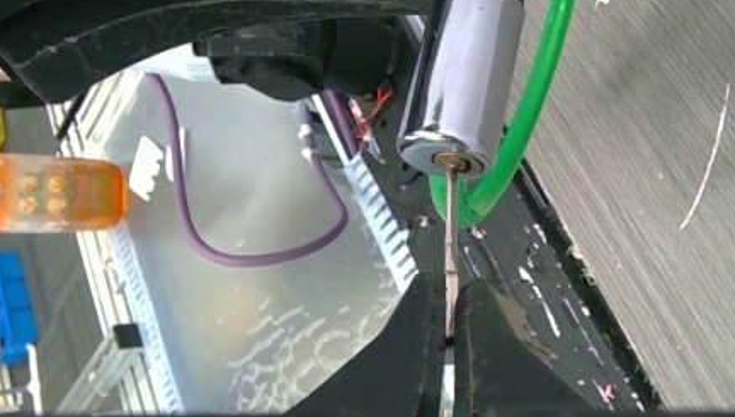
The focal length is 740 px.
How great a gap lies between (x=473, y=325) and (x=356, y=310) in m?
0.47

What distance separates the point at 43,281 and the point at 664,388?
3381 mm

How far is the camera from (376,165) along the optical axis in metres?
0.55

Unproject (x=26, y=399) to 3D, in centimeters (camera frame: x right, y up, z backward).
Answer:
(-150.9, -85.3, -351.1)

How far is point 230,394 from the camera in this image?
2.303 feet

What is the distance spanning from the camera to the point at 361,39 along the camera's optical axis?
0.51 m

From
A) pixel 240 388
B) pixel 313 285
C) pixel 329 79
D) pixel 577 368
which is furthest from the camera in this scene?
pixel 240 388

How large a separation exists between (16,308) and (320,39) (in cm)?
337.4

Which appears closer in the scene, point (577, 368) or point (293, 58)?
point (577, 368)

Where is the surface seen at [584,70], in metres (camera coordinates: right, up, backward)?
(0.130, 0.082, -0.425)

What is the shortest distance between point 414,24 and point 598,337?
25.5 centimetres

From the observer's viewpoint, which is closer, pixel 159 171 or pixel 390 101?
pixel 390 101

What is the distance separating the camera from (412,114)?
15.4 cm

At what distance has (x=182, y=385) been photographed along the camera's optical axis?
0.77m

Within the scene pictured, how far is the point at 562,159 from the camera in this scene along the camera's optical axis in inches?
17.15

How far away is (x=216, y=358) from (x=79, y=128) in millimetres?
417

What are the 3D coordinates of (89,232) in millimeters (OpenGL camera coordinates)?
(-307, -26, -869)

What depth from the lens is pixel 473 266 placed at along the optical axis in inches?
19.12

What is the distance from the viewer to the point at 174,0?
0.18 meters

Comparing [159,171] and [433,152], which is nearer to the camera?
[433,152]

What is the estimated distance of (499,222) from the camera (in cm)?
47.0

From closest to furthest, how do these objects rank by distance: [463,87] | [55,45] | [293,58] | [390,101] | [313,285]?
[463,87] < [55,45] < [293,58] < [390,101] < [313,285]

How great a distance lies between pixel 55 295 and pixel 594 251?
126.93 inches
